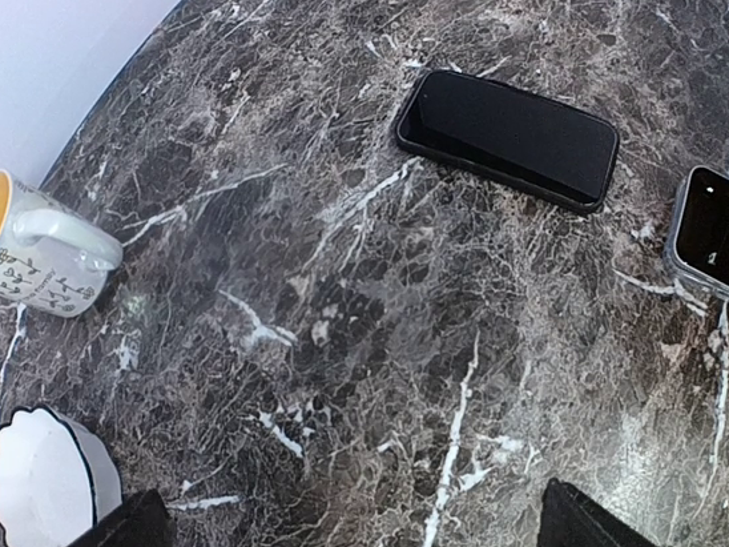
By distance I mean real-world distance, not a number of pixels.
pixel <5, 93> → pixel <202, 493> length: 43.4 centimeters
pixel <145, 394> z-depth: 30.1 centimeters
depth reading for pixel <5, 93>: 34.6 centimeters
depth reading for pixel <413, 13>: 36.0 centimeters
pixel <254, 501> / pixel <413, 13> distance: 40.4 centimeters
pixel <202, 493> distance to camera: 26.9 centimeters
